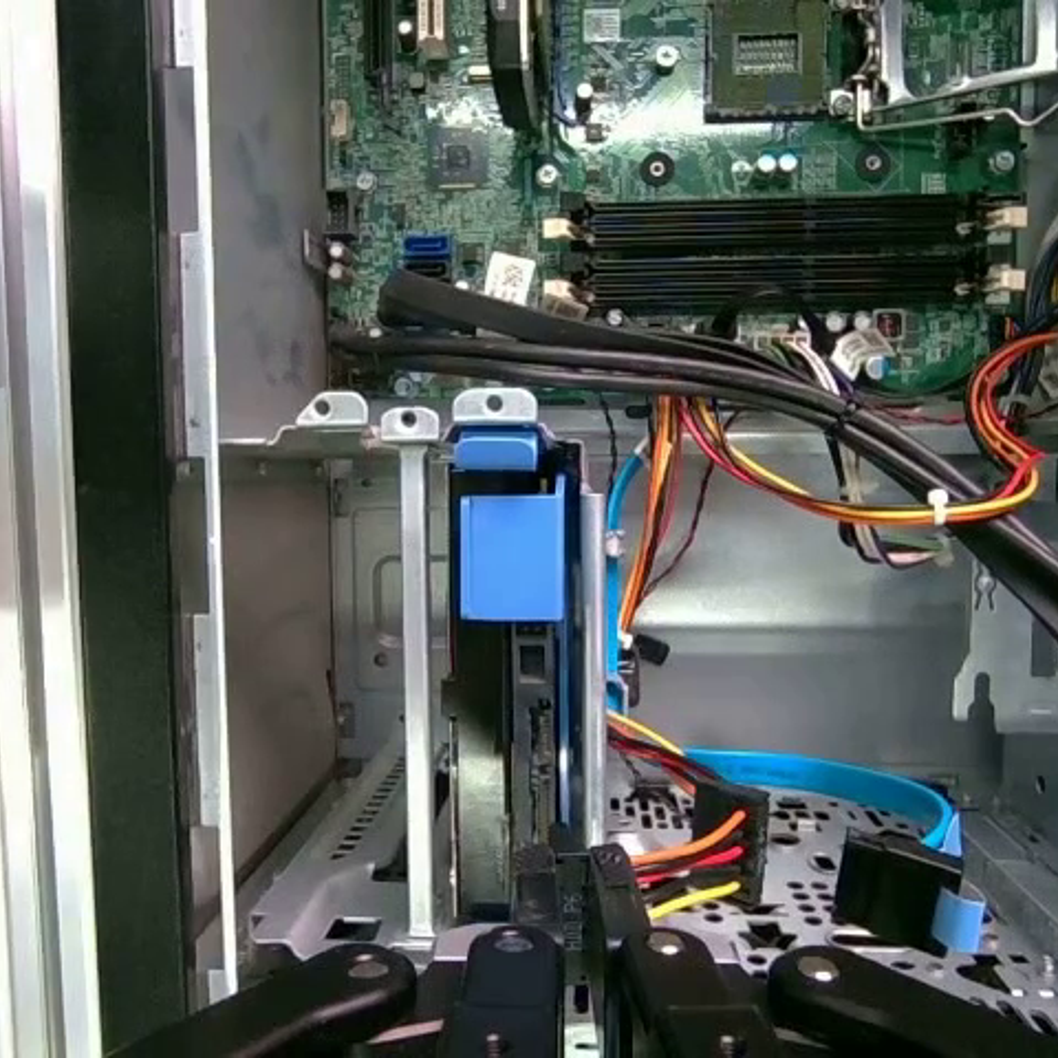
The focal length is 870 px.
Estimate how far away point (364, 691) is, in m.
0.345
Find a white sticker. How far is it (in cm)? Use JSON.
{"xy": [508, 274], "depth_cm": 24.9}
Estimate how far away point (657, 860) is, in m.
0.171
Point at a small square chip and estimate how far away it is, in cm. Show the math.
Pixel: (459, 159)
Edge pixels: (459, 128), (459, 188)
Apparent span = 188 - 128 = 60 px
True span: about 2.2 cm
Depth = focal length * true span / apparent span = 870 * 2.2 / 60 = 31.9 cm
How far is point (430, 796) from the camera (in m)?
0.190
